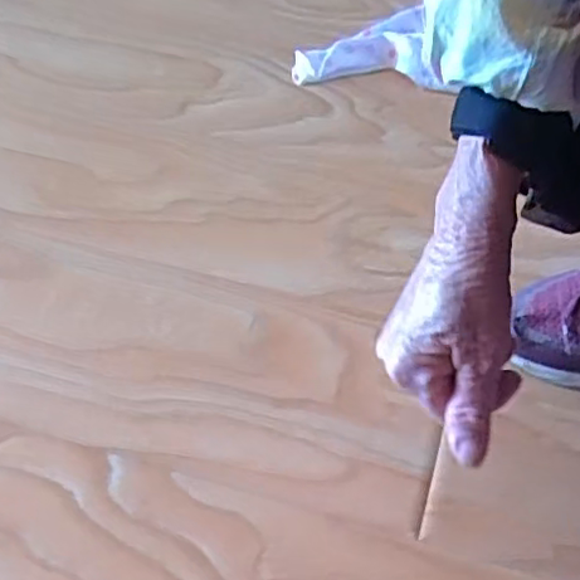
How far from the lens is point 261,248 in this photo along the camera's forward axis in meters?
0.63

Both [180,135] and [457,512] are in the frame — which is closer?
[457,512]

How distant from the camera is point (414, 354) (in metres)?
0.38

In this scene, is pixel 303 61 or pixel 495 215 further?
pixel 303 61

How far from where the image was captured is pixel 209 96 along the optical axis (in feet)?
2.58

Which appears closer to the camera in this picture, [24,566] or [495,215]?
[495,215]

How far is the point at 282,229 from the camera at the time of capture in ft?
2.13

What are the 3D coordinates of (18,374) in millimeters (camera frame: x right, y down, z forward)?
(-194, 61, 545)

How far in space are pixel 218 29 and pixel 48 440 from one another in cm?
54.7

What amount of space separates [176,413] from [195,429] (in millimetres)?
19

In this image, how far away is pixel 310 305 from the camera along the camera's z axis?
1.926 ft

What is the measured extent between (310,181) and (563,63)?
0.38m

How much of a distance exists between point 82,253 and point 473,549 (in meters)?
0.38

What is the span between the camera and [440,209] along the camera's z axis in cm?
39.0

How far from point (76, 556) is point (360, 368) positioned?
22.3 cm

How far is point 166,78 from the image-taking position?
80.5 centimetres

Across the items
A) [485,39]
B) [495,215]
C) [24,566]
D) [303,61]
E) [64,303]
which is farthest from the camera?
[303,61]

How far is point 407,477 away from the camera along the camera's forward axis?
1.577ft

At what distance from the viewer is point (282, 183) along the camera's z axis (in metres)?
0.68

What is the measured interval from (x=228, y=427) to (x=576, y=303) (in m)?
0.26

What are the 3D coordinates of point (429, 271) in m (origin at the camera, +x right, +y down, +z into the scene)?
(0.072, -0.009, 0.386)

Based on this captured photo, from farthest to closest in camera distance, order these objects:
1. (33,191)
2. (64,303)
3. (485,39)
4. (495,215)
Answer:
(33,191)
(64,303)
(495,215)
(485,39)

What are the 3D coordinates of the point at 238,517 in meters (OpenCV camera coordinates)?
(-0.032, 0.142, 0.464)
